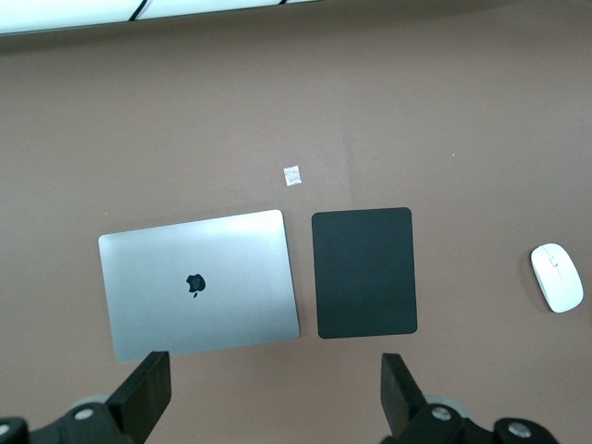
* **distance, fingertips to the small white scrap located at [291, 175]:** 44.6 cm.
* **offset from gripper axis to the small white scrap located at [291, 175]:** 0.2 cm to the left; 10.7 cm up.
